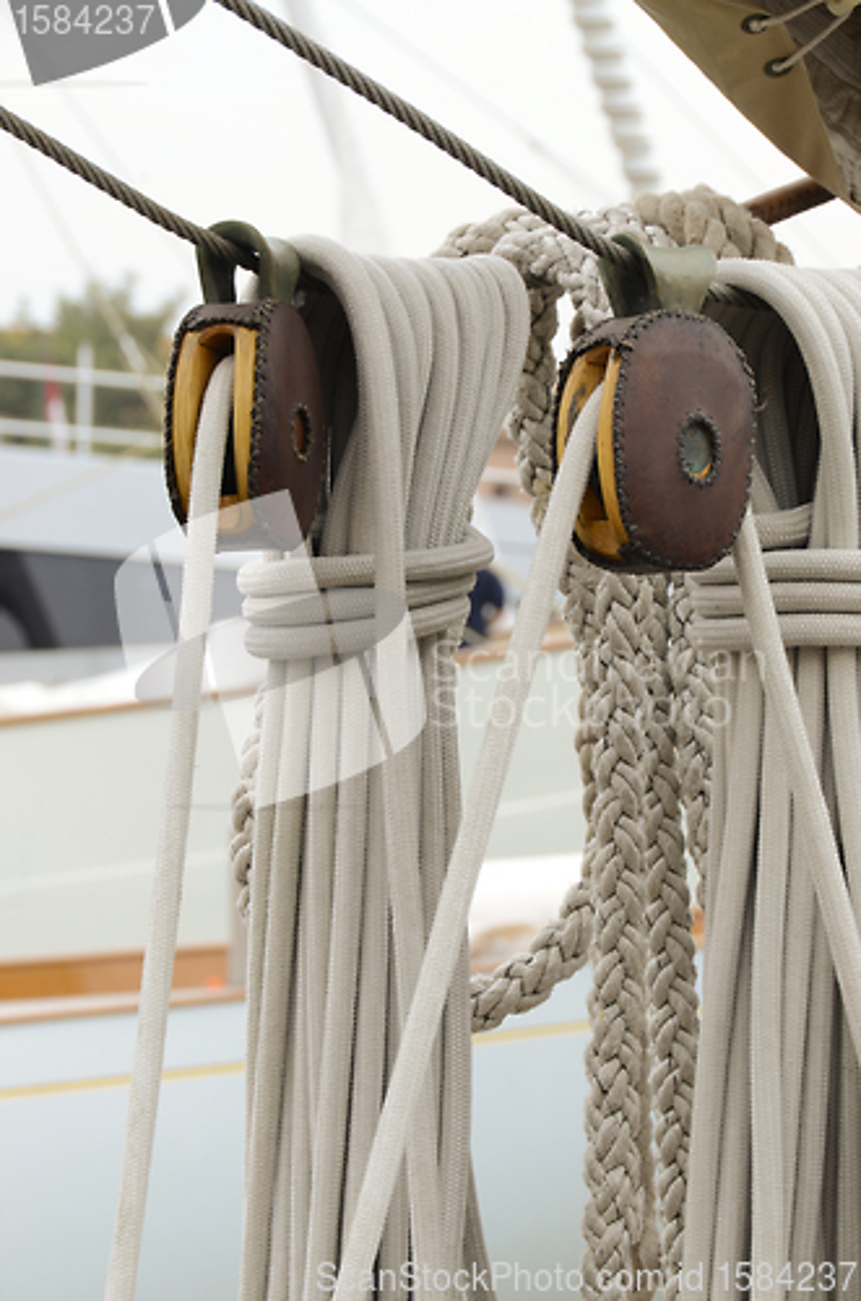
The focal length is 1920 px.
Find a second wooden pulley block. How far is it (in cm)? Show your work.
Location: (662, 441)
Opposite edges: (659, 310), (664, 571)
Apparent size = √((664 − 659)² + (571 − 310)²) = 261 px
Physical size ≈ 14.3 cm
Depth = focal length × physical size ÷ apparent size = 1920 × 14.3 ÷ 261 = 105.2 cm
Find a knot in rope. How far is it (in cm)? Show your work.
Location: (355, 599)
Opposite edges: (245, 617), (492, 558)
Apparent size = √((492 − 245)² + (617 − 558)²) = 254 px
Physical size ≈ 15.3 cm
Depth = focal length × physical size ÷ apparent size = 1920 × 15.3 ÷ 254 = 115.7 cm
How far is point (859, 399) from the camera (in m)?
1.176
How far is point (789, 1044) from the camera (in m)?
1.158
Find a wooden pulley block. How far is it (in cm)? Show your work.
Location: (258, 402)
Opposite edges: (238, 222), (258, 547)
Apparent size = √((258 − 238)² + (547 − 222)²) = 326 px
Physical size ≈ 17.7 cm
Depth = focal length × physical size ÷ apparent size = 1920 × 17.7 ÷ 326 = 104.2 cm
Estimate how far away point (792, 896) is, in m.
1.162
